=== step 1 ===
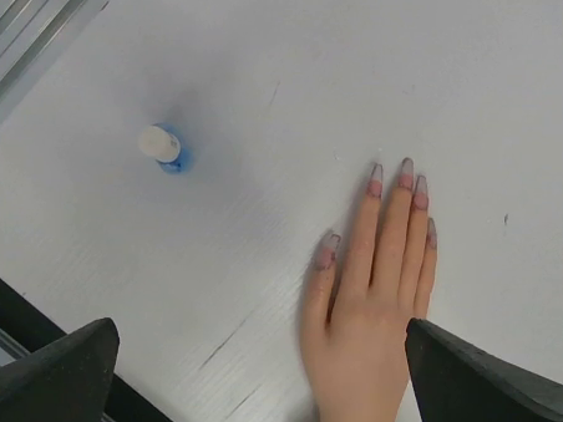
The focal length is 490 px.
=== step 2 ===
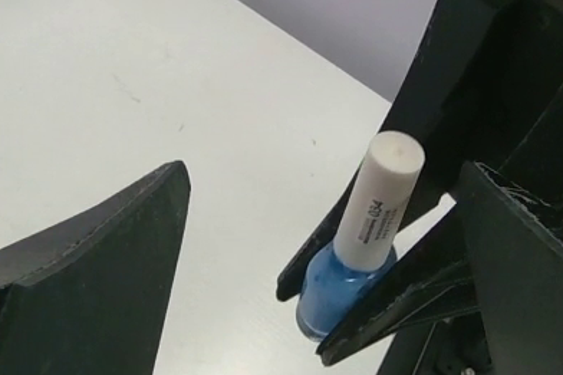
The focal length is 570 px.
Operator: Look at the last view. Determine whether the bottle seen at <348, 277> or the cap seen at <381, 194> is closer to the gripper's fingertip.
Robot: The cap.
